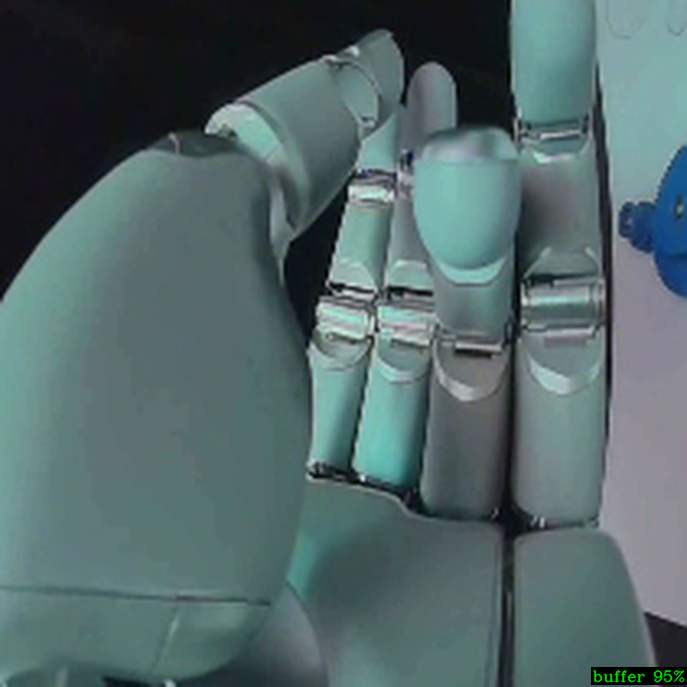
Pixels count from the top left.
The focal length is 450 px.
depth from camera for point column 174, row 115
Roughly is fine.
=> 23 in
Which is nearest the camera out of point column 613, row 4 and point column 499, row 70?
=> point column 613, row 4
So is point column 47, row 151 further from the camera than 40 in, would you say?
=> no
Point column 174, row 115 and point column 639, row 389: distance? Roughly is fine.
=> 24 in
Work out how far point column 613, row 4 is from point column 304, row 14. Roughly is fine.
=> 19 in
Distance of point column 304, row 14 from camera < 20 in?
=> no
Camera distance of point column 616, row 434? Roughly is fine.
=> 9 in
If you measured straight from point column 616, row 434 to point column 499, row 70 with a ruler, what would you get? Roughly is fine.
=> 21 in
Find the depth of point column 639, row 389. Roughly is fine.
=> 8 in
